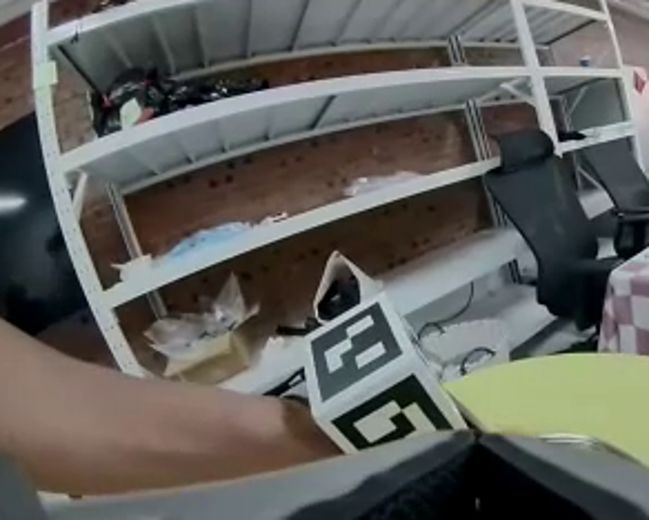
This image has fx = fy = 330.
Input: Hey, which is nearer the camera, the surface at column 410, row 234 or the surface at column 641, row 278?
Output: the surface at column 641, row 278
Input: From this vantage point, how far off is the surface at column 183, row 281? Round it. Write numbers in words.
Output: one hundred seventy-five centimetres
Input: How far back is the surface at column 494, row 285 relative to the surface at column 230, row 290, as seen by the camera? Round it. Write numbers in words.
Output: eighty-one centimetres
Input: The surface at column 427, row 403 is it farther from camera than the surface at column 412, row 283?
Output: no
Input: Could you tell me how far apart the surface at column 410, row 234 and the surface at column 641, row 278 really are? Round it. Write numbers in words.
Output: one hundred forty-six centimetres
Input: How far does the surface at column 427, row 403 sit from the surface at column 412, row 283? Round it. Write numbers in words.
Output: one hundred thirty-six centimetres
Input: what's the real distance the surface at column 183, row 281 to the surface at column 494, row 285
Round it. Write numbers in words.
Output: one hundred eighty-eight centimetres
